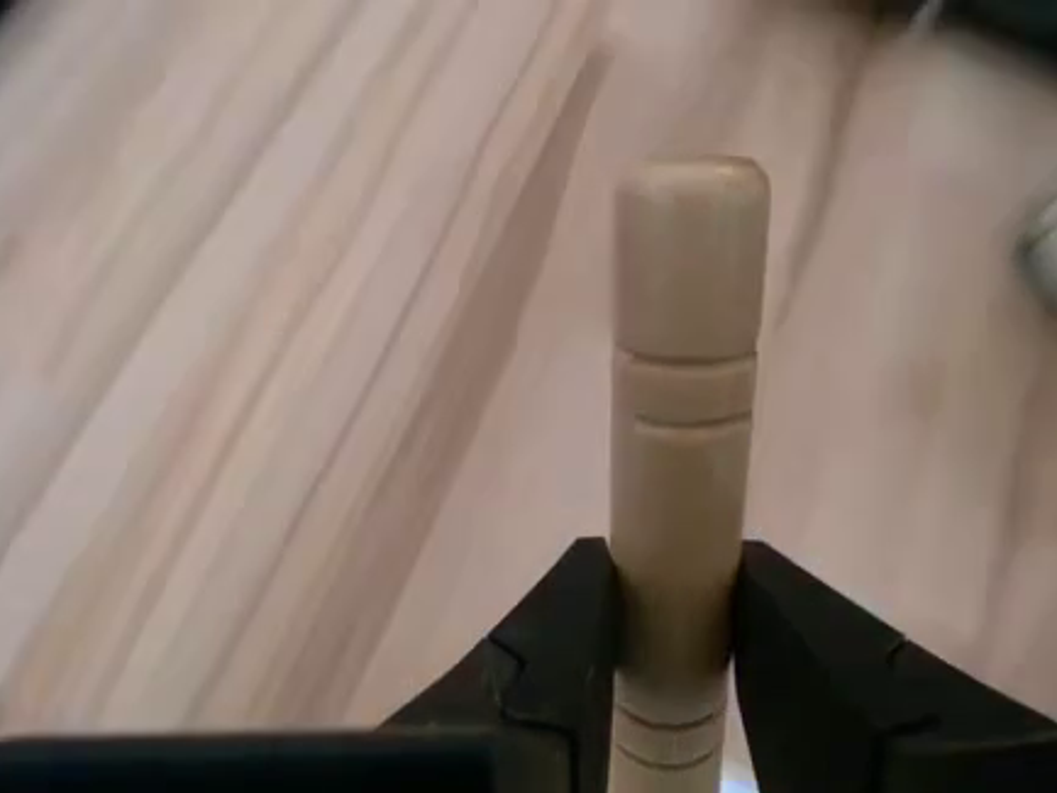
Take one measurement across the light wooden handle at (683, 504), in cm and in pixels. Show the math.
Real size ≈ 1.5 cm
Edge pixels: (612, 502), (743, 506)
Size in the image = √((743 − 612)² + (506 − 502)²) = 131 px
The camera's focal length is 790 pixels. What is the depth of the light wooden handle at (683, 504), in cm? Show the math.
Distance from the camera = focal length × real size ÷ size in the image = 790 × 1.5 ÷ 131 = 9.0 cm
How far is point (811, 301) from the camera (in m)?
0.397
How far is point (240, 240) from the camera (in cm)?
35.0
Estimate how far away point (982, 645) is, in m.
0.358
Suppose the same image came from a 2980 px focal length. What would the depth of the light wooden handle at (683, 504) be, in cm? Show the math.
Distance from the camera = focal length × real size ÷ size in the image = 2980 × 1.5 ÷ 131 = 34.1 cm
